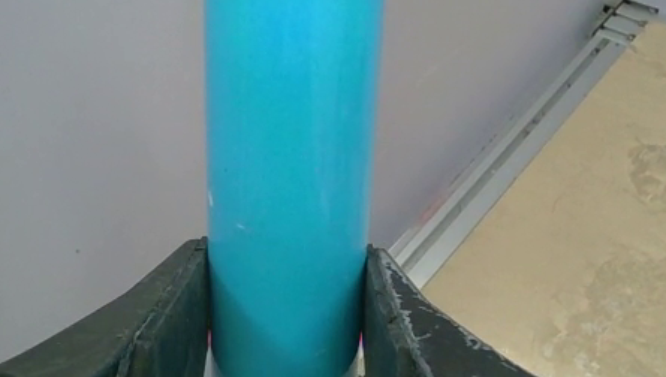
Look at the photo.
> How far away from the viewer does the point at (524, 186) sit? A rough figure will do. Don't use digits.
sixty-one centimetres
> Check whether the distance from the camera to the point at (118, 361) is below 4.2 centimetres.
no
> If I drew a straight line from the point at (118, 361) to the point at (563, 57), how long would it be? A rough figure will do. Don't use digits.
seventy-five centimetres
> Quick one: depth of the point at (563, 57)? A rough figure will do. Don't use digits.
seventy-five centimetres
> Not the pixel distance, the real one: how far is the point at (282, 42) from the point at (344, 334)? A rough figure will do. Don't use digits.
six centimetres
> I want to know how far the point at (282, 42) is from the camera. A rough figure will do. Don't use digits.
eleven centimetres
